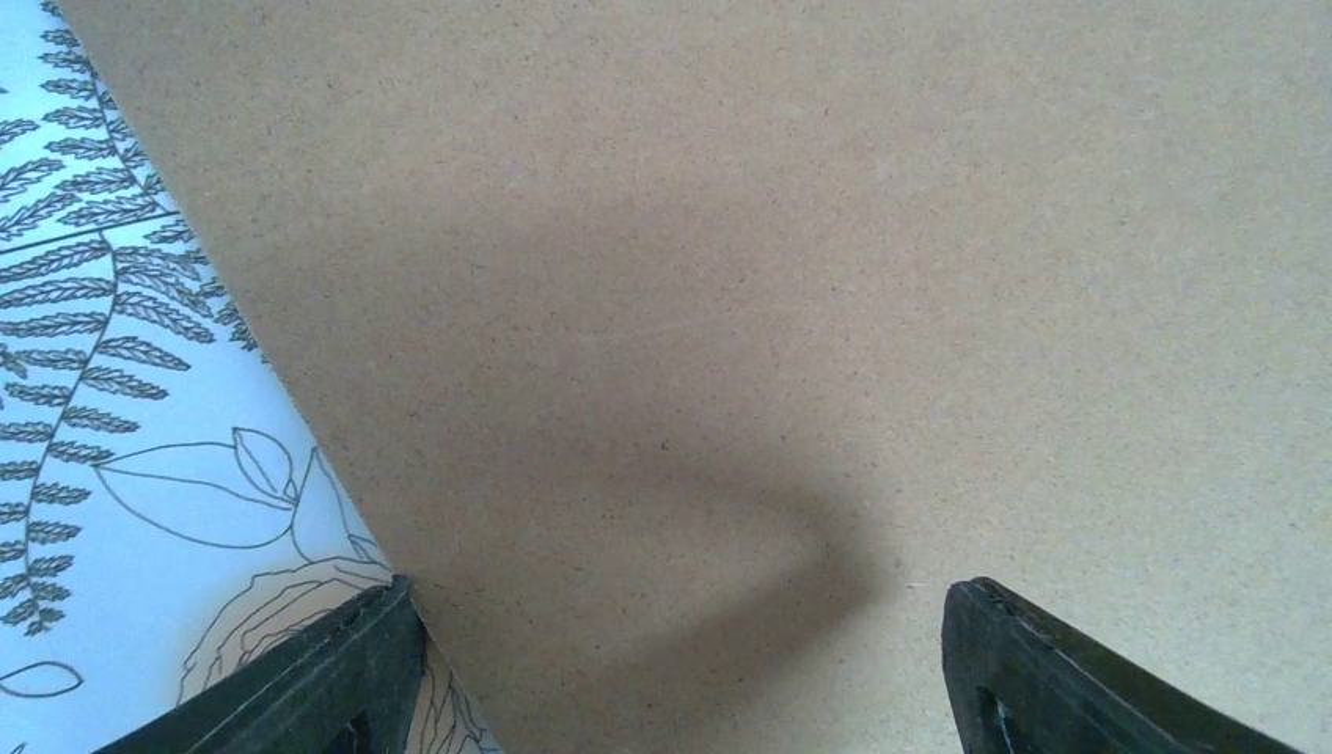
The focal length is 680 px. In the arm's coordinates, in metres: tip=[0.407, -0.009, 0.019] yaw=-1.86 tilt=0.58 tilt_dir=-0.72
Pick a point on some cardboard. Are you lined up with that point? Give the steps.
Cardboard: at (789, 313)
Where the gripper would land: (667, 606)
Gap right in the image ≈ 0.022 m
Gap up in the image ≈ 0.046 m
Image right, in the arm's axes = (cos(yaw), sin(yaw)) = (cos(-1.86), sin(-1.86)) = (-0.285, -0.958)
Image up, in the arm's axes = (-sin(yaw), cos(yaw)) = (0.958, -0.285)
Move = gap right · image right + gap up · image up = 0.022 · (-0.285, -0.958) + 0.046 · (0.958, -0.285) = (0.038, -0.034) m
Target = tip + move = (0.407, -0.009) + (0.038, -0.034) = (0.445, -0.043) m
Distance to move = √(0.038² + (-0.034)²) = 0.051 m
Lined up (within 0.02 m)? 0.051 ≥ 0.02, so no
